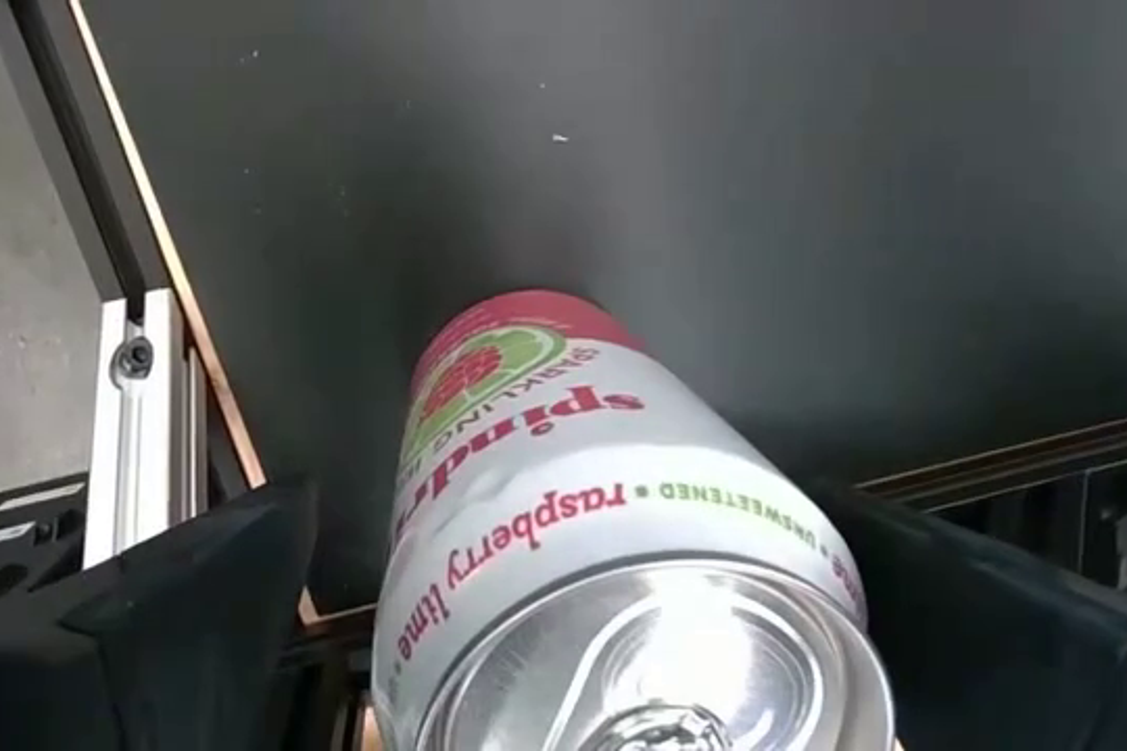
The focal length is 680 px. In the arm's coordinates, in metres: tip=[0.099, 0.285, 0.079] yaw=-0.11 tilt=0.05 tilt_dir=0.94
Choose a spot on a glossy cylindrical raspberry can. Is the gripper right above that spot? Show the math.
Glossy cylindrical raspberry can: at (610, 545)
Going straight down, the gripper lands at: (562, 493)
Offset right in the image ≈ 0.002 m
Offset up in the image ≈ 0.010 m, after correcting for the viewing angle (in raw pixels, the point is below the landing spot)
Image right, in the arm's axes = (cos(yaw), sin(yaw)) = (cos(-0.11), sin(-0.11)) = (0.994, -0.110)
Image up, in the arm's axes = (-sin(yaw), cos(yaw)) = (0.110, 0.994)
Move = offset right · image right + offset up · image up = 0.002 · (0.994, -0.110) + 0.010 · (0.110, 0.994) = (0.003, 0.010) m
Goal = tip + move = (0.099, 0.285) + (0.003, 0.010) = (0.102, 0.295) m
Length of the move = √(0.003² + 0.010²) = 0.010 m
Lined up (within 0.02 m)? 0.010 < 0.02, so yes
